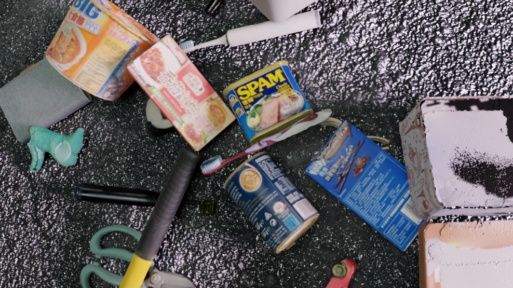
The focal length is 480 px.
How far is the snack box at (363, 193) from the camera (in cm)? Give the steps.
Opposite edges: (323, 144), (421, 223)
Actual span ≈ 15.9 cm
Span in the image = √((421 − 323)² + (223 − 144)²) = 126 px
Distance = focal length × actual span / span in the image = 480 × 15.9 / 126 = 60.6 cm
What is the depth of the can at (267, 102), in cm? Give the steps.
Opposite edges: (236, 118), (298, 85)
Actual span ≈ 9.8 cm
Span in the image = √((298 − 236)² + (118 − 85)²) = 70 px
Distance = focal length × actual span / span in the image = 480 × 9.8 / 70 = 67.2 cm
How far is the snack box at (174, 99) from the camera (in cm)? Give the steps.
Opposite edges: (146, 50), (216, 136)
Actual span ≈ 15.5 cm
Span in the image = √((216 − 146)² + (136 − 50)²) = 111 px
Distance = focal length × actual span / span in the image = 480 × 15.5 / 111 = 67.0 cm
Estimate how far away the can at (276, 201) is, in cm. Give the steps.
Opposite edges: (240, 164), (300, 237)
Actual span ≈ 12.2 cm
Span in the image = √((300 − 240)² + (237 − 164)²) = 94 px
Distance = focal length × actual span / span in the image = 480 × 12.2 / 94 = 62.3 cm
